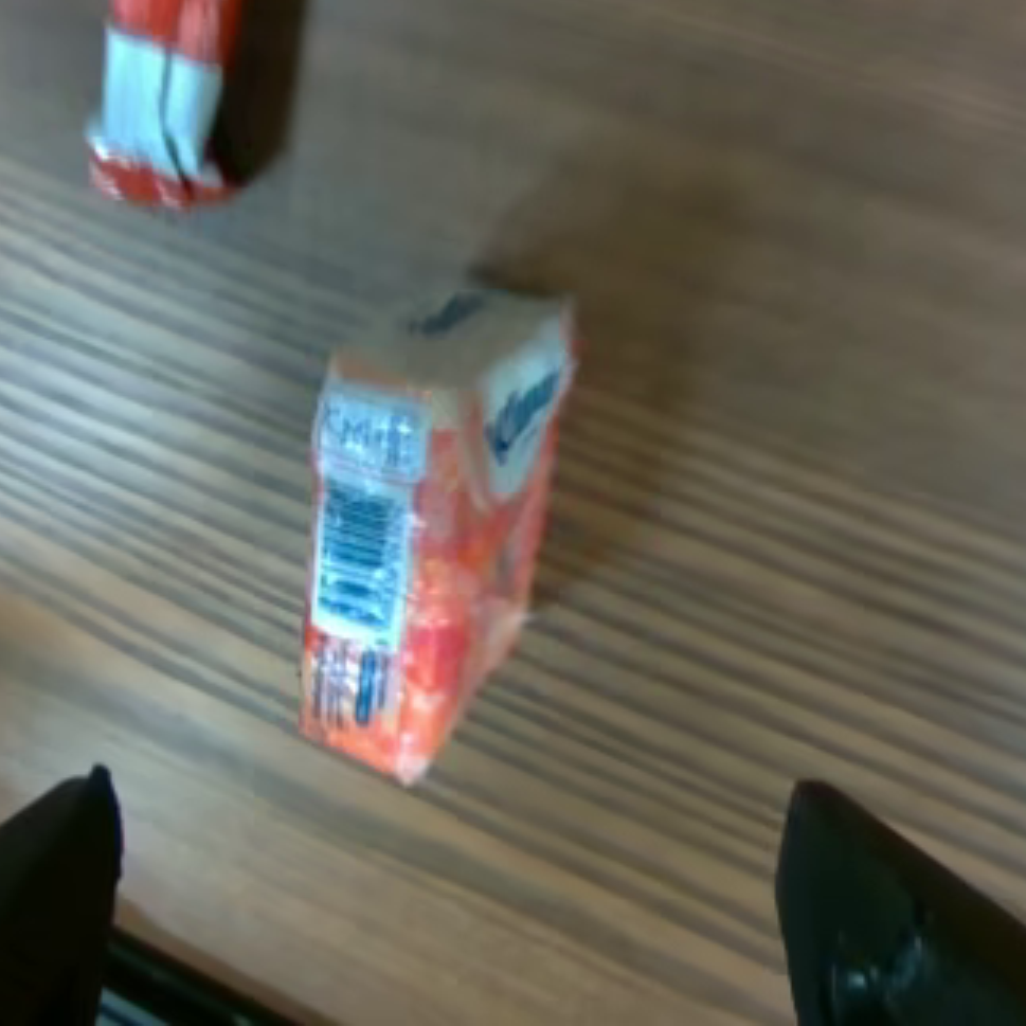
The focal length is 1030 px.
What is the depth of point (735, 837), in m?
0.221
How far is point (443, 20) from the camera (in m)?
0.177
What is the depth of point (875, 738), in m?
0.200
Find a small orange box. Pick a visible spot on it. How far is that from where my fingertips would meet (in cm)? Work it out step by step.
Where the fingertips would meet: pixel (444, 830), depth ≈ 9.5 cm
Small orange box: pixel (433, 443), depth ≈ 14.8 cm
Forward = object depth - fingertip depth = 14.8 - 9.5 = 5.3 cm
Right of the fingertips ≈ -0.2 cm
Down from the fingertips ≈ -3.6 cm
Straight-line distance = √(forward² + right² + down²) = √(5.3² + (-0.2)² + (-3.6)²) = 6.4 cm
